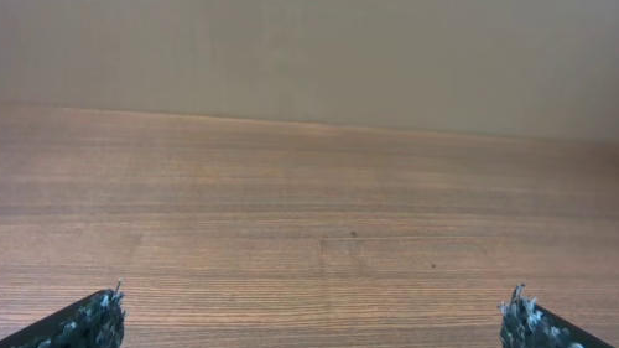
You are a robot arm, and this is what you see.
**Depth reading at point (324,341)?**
That's 0.291 m.

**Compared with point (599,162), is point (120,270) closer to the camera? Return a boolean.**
True

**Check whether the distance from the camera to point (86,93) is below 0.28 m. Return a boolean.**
False

